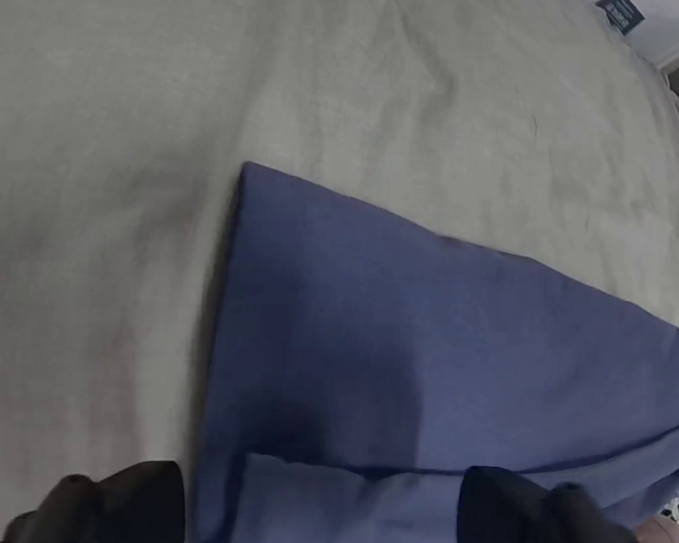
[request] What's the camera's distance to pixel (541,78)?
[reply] Around 0.290 m
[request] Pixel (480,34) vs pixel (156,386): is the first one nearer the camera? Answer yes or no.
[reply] No
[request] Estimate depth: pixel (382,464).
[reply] Around 0.129 m
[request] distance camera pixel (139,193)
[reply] Around 0.120 m
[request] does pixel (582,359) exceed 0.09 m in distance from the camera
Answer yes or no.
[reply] Yes
